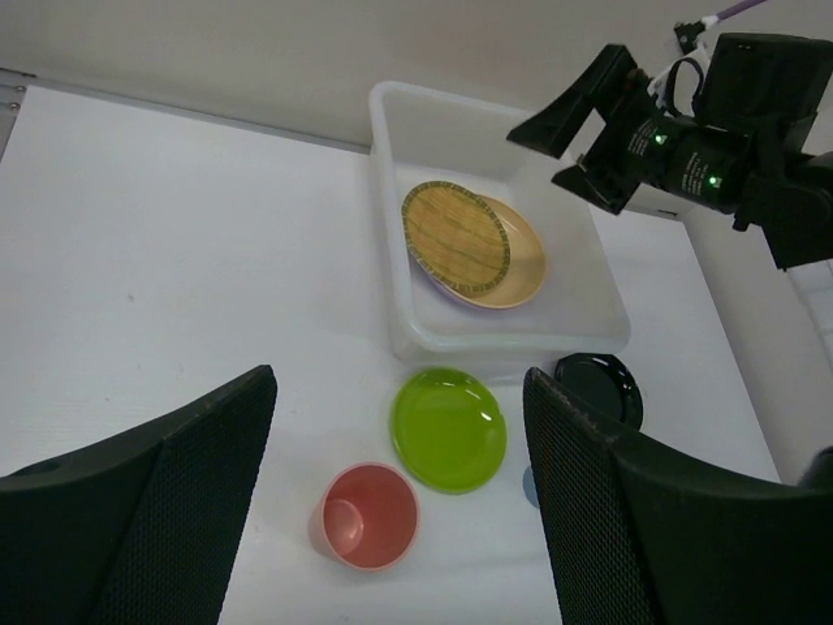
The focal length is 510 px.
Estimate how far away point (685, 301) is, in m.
0.904
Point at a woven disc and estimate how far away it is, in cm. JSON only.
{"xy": [456, 235], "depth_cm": 72.9}
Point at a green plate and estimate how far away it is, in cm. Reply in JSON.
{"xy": [447, 419], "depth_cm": 62.6}
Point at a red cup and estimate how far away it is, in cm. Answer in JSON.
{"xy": [366, 517], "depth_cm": 50.7}
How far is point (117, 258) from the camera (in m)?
0.569
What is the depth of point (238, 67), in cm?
65.5
